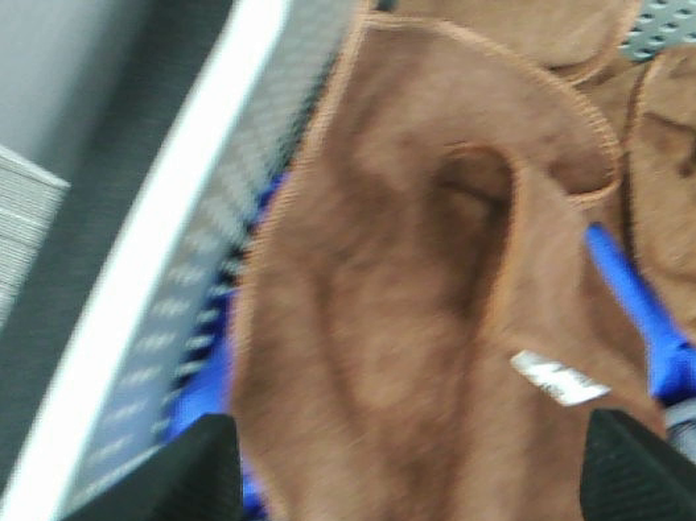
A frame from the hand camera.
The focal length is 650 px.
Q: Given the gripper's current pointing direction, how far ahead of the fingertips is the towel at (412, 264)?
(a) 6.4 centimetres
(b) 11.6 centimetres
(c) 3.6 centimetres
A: (b)
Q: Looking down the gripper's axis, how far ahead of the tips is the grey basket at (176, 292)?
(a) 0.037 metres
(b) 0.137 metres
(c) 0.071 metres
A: (c)
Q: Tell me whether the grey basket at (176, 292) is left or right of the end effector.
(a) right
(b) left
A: (b)
